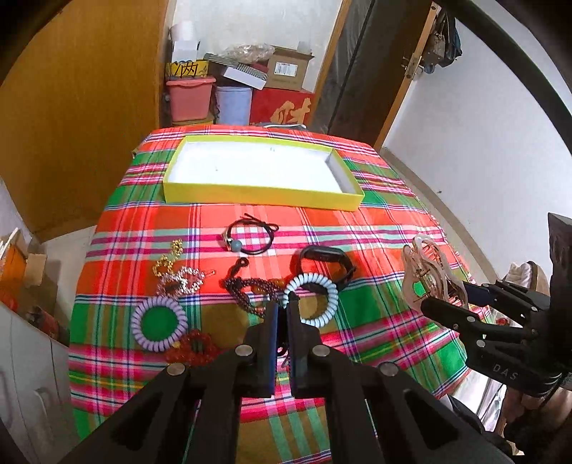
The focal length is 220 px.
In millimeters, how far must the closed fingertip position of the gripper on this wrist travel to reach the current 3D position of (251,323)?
73

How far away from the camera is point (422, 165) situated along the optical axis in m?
1.568

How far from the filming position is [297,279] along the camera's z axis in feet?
0.677

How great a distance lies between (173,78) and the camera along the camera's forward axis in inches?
25.13

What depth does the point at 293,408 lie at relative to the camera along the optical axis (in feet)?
0.476

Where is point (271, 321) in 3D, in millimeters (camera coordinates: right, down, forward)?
(-5, 31, 89)

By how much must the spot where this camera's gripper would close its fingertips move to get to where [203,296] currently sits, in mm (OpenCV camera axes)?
(-74, 10, 63)

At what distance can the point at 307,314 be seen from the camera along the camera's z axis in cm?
20.6

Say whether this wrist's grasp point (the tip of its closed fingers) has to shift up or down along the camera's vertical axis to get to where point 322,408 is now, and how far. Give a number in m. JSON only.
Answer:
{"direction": "down", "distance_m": 0.100}

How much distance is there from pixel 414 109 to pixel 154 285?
87.74 inches

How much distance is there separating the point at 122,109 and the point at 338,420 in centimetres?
85.0

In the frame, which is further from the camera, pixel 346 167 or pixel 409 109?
pixel 409 109

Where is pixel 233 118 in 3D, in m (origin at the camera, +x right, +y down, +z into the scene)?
(-0.251, -0.659, 0.948)

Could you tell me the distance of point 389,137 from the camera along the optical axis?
1.799 metres

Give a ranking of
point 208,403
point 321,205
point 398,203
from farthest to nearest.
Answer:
point 398,203
point 321,205
point 208,403

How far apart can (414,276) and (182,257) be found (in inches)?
8.96

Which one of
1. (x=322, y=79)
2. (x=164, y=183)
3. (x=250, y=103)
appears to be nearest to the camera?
(x=164, y=183)

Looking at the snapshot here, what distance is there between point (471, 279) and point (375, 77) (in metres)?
2.066

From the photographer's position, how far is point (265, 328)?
85 millimetres

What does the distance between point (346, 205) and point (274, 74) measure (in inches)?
41.28

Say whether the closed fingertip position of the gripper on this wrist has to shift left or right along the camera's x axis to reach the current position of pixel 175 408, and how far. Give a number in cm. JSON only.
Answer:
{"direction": "left", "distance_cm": 3.0}

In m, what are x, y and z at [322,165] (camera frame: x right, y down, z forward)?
(0.075, -0.160, 0.395)

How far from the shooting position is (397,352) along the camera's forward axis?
192 mm

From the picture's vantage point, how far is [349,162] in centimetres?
43.9

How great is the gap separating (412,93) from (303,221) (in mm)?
2101

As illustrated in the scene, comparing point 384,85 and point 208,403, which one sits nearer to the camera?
point 208,403

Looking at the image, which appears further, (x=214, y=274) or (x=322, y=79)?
(x=322, y=79)
